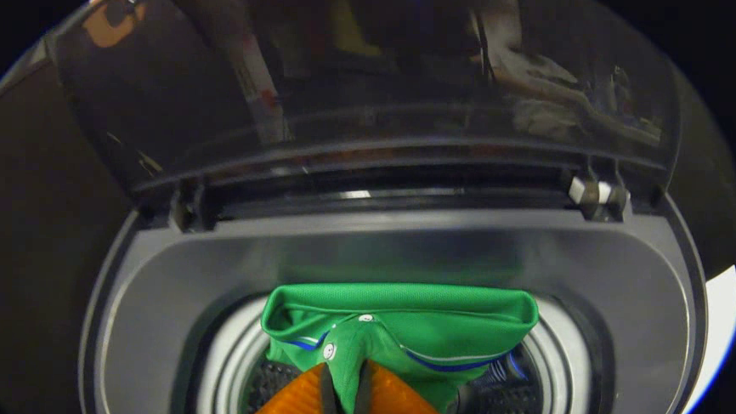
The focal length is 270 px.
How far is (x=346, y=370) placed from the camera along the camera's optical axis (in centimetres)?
11.0

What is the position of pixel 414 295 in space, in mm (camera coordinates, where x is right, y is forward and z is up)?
(28, 149, -58)

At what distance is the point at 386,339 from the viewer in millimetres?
136

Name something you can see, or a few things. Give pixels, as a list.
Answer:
- grey top deck (152, 322)
- washing machine drum (228, 363)
- bright white strip (716, 338)
- green polo shirt (403, 326)
- dark see-through lid (354, 66)

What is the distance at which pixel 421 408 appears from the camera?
0.265 ft

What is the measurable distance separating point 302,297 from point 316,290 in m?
0.01

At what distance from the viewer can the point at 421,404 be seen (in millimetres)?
84

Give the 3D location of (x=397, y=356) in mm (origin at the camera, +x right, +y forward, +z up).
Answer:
(18, 131, -94)

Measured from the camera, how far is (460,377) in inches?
5.15

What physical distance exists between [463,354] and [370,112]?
0.18 m

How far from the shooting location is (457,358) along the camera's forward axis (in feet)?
0.43

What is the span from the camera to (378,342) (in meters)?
0.13

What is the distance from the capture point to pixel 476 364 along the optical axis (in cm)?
13.1

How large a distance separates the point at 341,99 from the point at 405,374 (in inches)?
7.82
